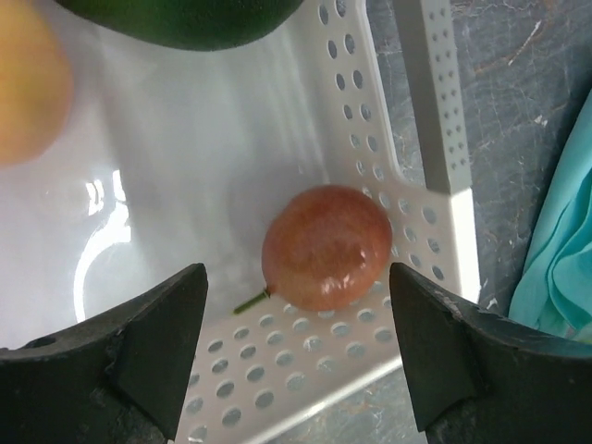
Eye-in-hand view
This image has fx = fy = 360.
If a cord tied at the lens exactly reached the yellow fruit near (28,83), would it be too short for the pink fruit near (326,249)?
yes
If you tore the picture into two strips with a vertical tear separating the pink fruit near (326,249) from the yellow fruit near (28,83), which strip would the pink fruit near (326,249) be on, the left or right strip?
right
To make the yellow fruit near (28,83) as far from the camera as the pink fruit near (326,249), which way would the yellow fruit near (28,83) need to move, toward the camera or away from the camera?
away from the camera
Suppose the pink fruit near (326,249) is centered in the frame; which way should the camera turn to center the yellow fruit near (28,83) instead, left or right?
left
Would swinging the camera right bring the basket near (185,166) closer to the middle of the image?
no
